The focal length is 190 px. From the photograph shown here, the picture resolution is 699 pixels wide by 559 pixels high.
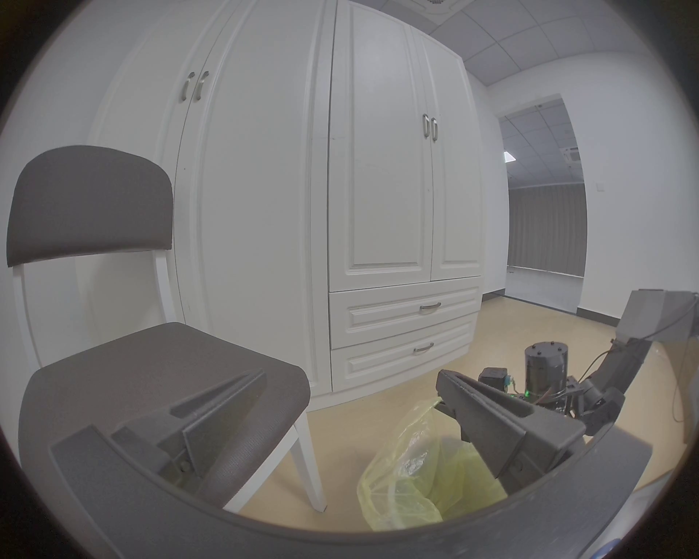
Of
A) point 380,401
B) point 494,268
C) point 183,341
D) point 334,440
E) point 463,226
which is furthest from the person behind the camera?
point 494,268

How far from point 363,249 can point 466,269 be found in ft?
1.730

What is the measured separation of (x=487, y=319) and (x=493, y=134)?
215.0 cm

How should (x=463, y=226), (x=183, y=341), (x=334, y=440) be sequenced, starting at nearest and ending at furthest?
(x=183, y=341) < (x=334, y=440) < (x=463, y=226)

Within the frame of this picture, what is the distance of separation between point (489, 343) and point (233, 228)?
4.632 feet

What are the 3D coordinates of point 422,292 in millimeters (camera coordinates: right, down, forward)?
(269, 45, 668)

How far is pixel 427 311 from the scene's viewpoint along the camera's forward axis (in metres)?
0.697

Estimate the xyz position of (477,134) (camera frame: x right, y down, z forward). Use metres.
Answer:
(0.650, -0.737, 0.686)

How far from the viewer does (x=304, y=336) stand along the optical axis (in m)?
0.527

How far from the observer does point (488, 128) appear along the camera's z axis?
1487 mm

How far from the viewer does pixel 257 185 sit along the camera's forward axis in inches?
16.15

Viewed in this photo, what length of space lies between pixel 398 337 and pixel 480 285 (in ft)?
1.737

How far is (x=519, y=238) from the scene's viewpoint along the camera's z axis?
5.017 metres

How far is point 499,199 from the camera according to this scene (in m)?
1.691

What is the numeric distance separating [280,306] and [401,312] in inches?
15.86

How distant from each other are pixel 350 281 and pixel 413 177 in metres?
0.419

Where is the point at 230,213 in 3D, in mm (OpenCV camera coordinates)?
(-289, -163, 398)

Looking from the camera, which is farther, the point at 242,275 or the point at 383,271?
the point at 383,271

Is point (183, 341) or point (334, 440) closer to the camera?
point (183, 341)

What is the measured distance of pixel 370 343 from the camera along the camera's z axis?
24.47 inches

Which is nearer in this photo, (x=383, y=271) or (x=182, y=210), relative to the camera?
(x=182, y=210)

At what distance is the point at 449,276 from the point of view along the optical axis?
2.372 feet

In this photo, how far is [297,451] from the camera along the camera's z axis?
199mm
